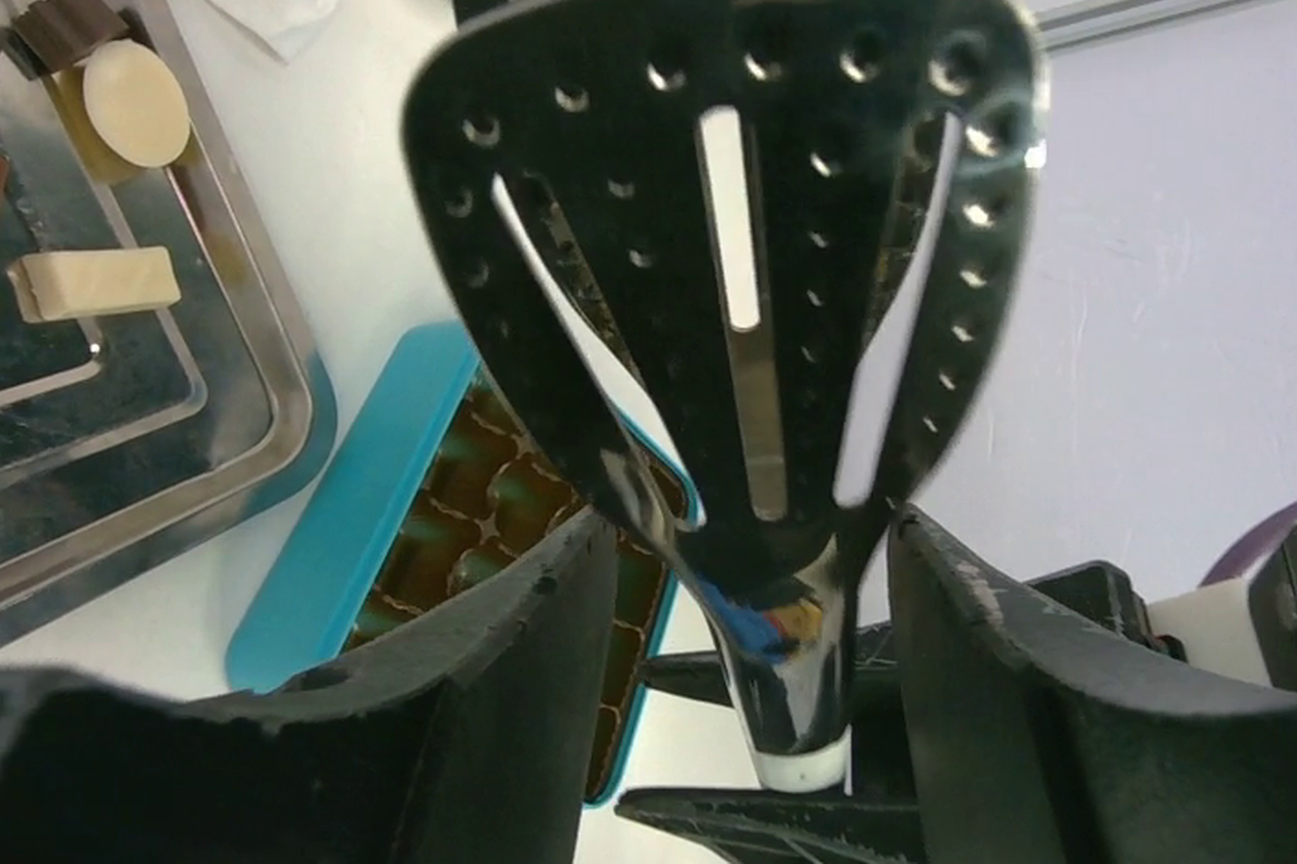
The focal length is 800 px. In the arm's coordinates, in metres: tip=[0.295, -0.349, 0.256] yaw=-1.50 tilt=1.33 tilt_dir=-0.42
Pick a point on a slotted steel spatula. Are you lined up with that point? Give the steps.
Slotted steel spatula: at (560, 104)
Going straight down, the gripper lands at: (106, 534)
Error right in the picture ~ -0.082 m (measured parallel to the ground, though from here the point appears right of the landing spot)
Error up in the picture ~ 0.037 m
Picture right, in the arm's axes = (cos(yaw), sin(yaw)) = (cos(-1.50), sin(-1.50)) = (0.071, -0.997)
Picture up, in the arm's axes = (-sin(yaw), cos(yaw)) = (0.997, 0.071)
Move = error right * picture right + error up * picture up = -0.082 * (0.071, -0.997) + 0.037 * (0.997, 0.071) = (0.031, 0.084) m
New position = tip + move = (0.295, -0.349) + (0.031, 0.084) = (0.326, -0.265) m
Length of the move = sqrt(0.031**2 + 0.084**2) = 0.090 m
Lined up (within 0.02 m)? 0.090 >= 0.02, so no
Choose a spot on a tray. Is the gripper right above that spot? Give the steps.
Tray: at (148, 417)
Going straight down, the gripper lands at: (106, 534)
Error right in the picture ~ 0.009 m
Error up in the picture ~ 0.040 m
Picture right, in the arm's axes = (cos(yaw), sin(yaw)) = (cos(-1.50), sin(-1.50)) = (0.071, -0.997)
Picture up, in the arm's axes = (-sin(yaw), cos(yaw)) = (0.997, 0.071)
Move = error right * picture right + error up * picture up = 0.009 * (0.071, -0.997) + 0.040 * (0.997, 0.071) = (0.041, -0.006) m
New position = tip + move = (0.295, -0.349) + (0.041, -0.006) = (0.336, -0.355) m
Length of the move = sqrt(0.041**2 + (-0.006)**2) = 0.041 m
Lined up (within 0.02 m)? 0.041 >= 0.02, so no
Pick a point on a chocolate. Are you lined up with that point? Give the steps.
Chocolate: at (67, 24)
Going straight down, the gripper lands at: (106, 534)
Error right in the picture ~ -0.031 m
Error up in the picture ~ 0.159 m
Picture right, in the arm's axes = (cos(yaw), sin(yaw)) = (cos(-1.50), sin(-1.50)) = (0.071, -0.997)
Picture up, in the arm's axes = (-sin(yaw), cos(yaw)) = (0.997, 0.071)
Move = error right * picture right + error up * picture up = -0.031 * (0.071, -0.997) + 0.159 * (0.997, 0.071) = (0.156, 0.042) m
New position = tip + move = (0.295, -0.349) + (0.156, 0.042) = (0.451, -0.307) m
Length of the move = sqrt(0.156**2 + 0.042**2) = 0.162 m
Lined up (within 0.02 m)? 0.162 >= 0.02, so no
